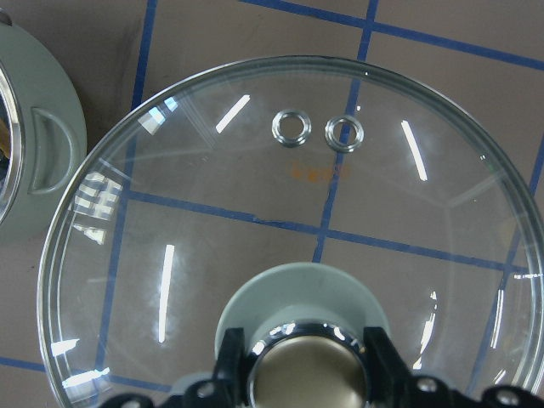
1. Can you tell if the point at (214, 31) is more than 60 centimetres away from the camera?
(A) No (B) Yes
(A) No
